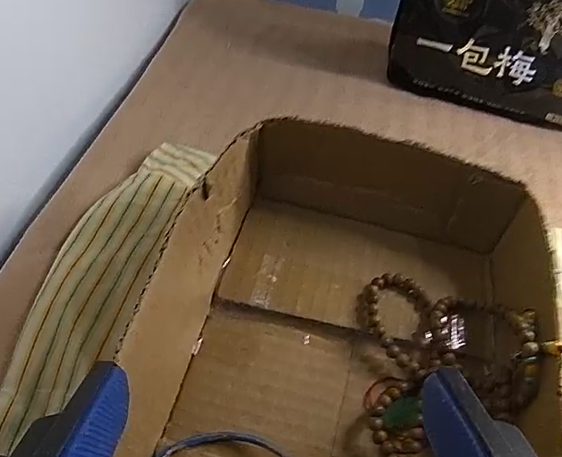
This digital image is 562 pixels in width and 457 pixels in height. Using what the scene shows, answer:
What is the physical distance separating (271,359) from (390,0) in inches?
21.74

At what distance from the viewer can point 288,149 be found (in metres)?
0.277

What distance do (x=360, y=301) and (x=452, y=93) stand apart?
25.0 cm

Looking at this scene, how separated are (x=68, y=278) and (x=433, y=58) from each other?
0.332 meters

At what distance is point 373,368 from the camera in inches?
9.30

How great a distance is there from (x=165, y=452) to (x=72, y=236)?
5.59 inches

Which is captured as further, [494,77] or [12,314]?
[494,77]

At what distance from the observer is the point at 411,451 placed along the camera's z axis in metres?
0.207

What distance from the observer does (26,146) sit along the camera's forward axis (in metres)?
0.296

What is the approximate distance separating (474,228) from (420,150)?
0.199 feet

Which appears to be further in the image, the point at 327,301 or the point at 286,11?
the point at 286,11

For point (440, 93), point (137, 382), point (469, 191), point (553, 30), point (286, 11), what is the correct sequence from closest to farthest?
point (137, 382), point (469, 191), point (553, 30), point (440, 93), point (286, 11)

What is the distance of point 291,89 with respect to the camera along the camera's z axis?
0.408 metres

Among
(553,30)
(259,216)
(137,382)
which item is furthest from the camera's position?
(553,30)

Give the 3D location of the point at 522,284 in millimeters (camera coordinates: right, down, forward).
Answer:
(125, 28, 234)

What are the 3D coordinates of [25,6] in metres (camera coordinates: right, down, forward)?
(-0.157, -0.138, 0.256)

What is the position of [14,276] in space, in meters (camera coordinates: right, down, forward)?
(-0.157, 0.027, 0.261)

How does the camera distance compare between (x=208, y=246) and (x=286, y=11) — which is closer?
(x=208, y=246)

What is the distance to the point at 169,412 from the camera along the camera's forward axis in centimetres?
21.3

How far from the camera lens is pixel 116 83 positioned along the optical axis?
39.1 centimetres

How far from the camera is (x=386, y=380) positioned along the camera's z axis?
0.233 metres

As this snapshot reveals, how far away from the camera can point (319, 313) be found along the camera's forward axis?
253 millimetres

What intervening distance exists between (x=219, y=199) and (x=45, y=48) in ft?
0.551
